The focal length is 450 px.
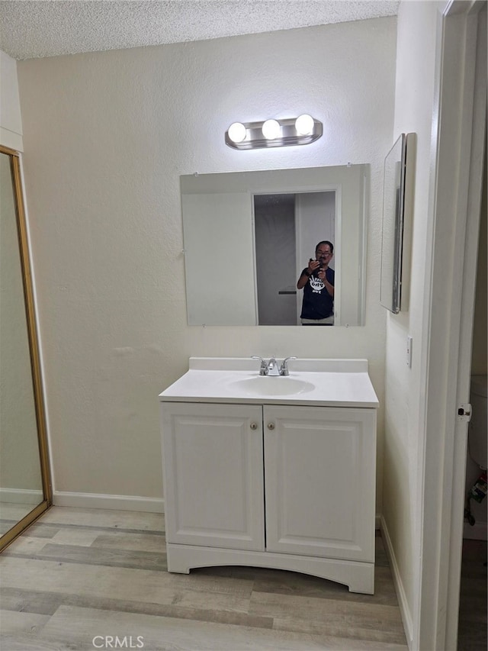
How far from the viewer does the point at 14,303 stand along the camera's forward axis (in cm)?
245

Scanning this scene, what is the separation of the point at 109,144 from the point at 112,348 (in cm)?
110

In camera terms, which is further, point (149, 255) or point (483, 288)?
point (149, 255)

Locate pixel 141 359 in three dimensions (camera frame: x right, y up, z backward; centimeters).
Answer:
(-58, -19, -252)

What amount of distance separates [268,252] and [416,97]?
0.96 m

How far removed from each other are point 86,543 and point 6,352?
42.7 inches

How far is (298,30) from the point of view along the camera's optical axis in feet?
6.99

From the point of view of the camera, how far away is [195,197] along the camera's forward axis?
2344 millimetres

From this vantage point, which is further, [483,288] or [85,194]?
[85,194]

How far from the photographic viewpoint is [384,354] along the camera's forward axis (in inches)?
90.0

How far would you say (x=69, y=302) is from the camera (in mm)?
2547

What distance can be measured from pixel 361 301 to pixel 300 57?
1.21 m

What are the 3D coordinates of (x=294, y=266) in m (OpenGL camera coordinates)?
(0.26, 0.30, -2.29)

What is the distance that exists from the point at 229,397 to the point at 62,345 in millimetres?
1198

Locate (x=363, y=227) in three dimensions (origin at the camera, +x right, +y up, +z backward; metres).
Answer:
(0.59, 0.48, -2.21)

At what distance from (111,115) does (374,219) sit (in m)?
1.46

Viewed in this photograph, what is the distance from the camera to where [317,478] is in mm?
1906

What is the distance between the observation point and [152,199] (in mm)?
2389

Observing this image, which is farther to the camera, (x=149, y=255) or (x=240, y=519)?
(x=149, y=255)

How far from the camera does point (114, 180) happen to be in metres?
2.41

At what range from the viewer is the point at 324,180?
87.1 inches
